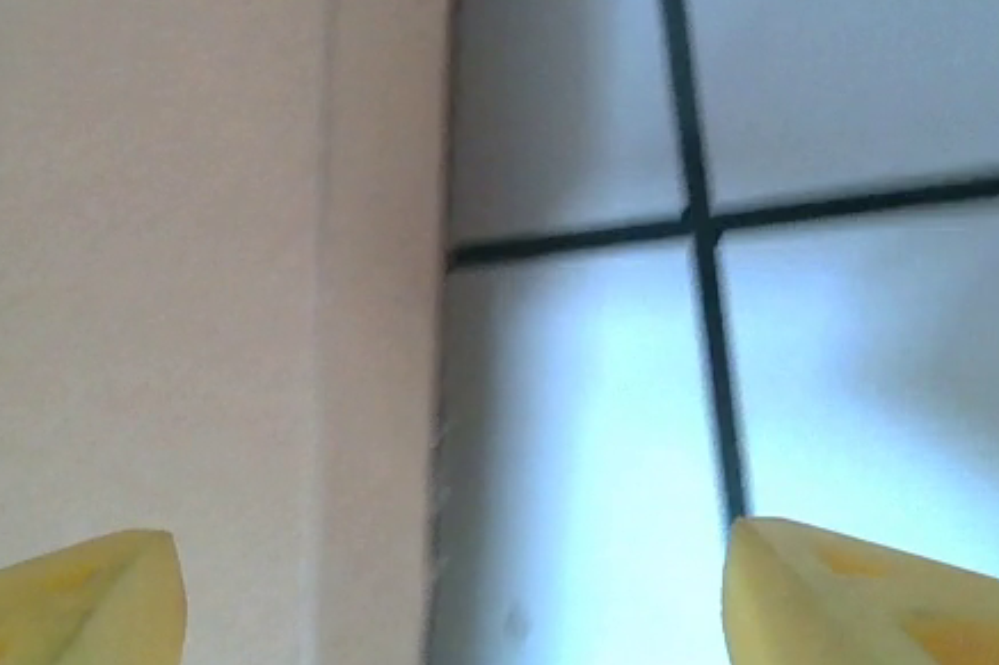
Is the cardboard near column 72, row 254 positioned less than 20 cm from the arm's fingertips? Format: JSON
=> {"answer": true}
